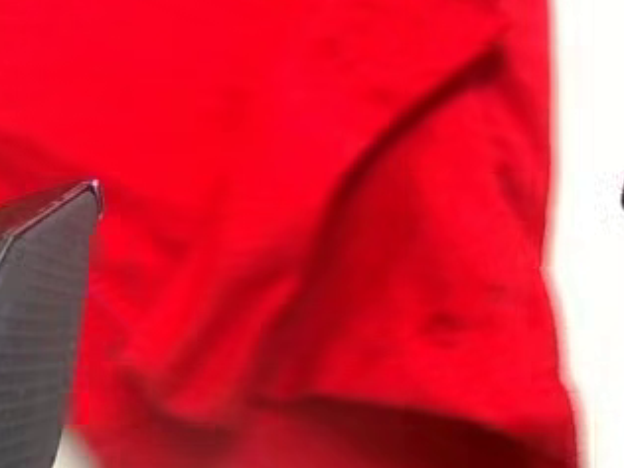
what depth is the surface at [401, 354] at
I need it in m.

0.143 m

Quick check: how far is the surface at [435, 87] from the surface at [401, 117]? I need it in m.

0.011 m

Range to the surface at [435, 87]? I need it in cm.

16.3 cm

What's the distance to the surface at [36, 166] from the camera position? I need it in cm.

15.3 cm

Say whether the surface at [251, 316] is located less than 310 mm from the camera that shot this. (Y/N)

Y

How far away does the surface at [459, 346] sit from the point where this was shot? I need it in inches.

5.6 in

